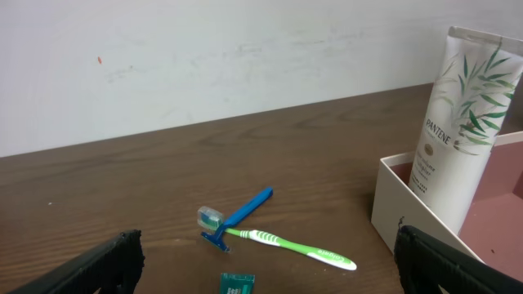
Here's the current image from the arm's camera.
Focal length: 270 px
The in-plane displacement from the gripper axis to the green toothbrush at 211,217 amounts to 6.3 cm to the left and 14.4 cm down.
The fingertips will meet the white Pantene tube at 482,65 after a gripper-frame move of 14.3 cm to the right, 4.5 cm up and 10.7 cm forward.
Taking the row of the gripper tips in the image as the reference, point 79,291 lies below it.
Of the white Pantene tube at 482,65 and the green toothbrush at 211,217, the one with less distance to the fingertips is the white Pantene tube.
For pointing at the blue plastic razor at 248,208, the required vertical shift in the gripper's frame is down.
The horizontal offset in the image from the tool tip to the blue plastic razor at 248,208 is 2.0 cm to the left.
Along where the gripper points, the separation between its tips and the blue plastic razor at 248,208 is 20.1 cm.
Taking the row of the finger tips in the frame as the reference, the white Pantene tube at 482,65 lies above it.
